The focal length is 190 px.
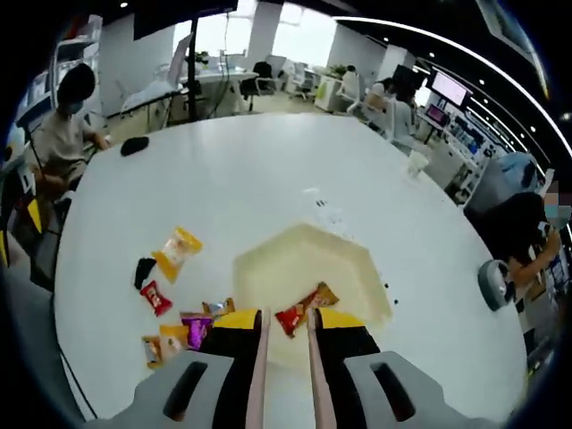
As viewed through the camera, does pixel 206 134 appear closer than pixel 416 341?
No

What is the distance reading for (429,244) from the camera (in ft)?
1.17

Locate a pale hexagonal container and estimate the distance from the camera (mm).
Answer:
(357, 259), 277 mm

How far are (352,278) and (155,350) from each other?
294 mm

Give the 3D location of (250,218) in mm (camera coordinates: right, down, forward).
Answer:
(-64, -4, 313)

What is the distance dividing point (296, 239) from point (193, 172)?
0.27 metres

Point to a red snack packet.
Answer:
[299, 315]

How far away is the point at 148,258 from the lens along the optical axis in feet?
0.72

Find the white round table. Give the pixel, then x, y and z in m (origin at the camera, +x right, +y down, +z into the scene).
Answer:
(223,170), at (-0.141, -0.110, 0.383)

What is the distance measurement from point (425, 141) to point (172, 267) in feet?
9.71

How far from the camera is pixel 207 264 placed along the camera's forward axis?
0.25m

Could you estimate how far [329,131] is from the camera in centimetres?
63.5

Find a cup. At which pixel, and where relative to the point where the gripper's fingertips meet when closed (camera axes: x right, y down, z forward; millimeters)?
[416,163], offset (423, -254, 394)

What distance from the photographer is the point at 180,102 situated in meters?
2.09

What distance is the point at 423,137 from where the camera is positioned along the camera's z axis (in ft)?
6.63

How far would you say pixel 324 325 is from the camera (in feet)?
0.28

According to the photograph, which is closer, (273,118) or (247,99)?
(273,118)

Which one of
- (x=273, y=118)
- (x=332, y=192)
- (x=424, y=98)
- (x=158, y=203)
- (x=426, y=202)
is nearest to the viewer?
(x=158, y=203)

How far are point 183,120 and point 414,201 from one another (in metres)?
2.98

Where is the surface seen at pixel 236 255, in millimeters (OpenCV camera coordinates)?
(-77, 50, 265)

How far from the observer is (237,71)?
1585mm
